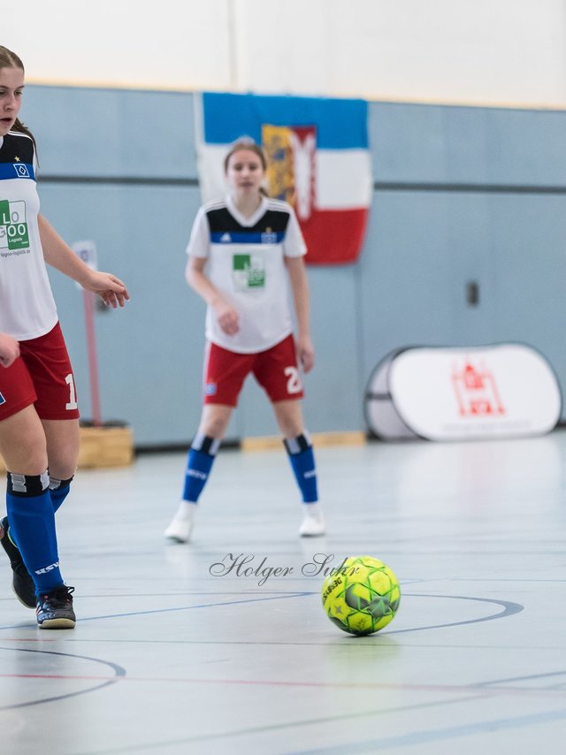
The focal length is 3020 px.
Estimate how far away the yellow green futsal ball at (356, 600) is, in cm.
767.2
